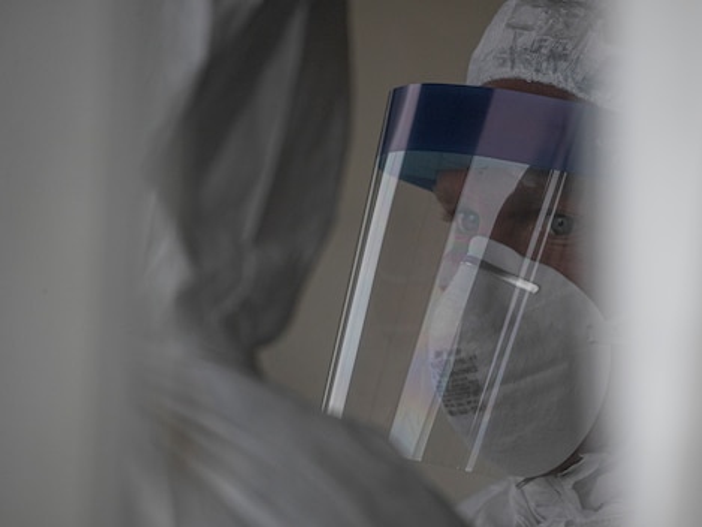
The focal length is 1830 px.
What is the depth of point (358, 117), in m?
0.953
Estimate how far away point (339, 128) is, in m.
0.942
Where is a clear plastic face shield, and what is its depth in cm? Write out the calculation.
Location: (479, 283)
Edges: (467, 469), (488, 89)
Apparent span = sqrt((488 - 467)**2 + (469 - 89)**2) = 381 px
Actual span ~ 21.7 cm
Depth = focal length * actual span / apparent span = 1830 * 21.7 / 381 = 104.2 cm
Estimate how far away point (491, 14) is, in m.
1.035
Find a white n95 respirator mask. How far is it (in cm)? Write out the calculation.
Location: (518, 360)
Edges: (485, 240), (545, 470)
Apparent span = sqrt((545 - 485)**2 + (470 - 240)**2) = 238 px
Actual span ~ 13.7 cm
Depth = focal length * actual span / apparent span = 1830 * 13.7 / 238 = 105.3 cm
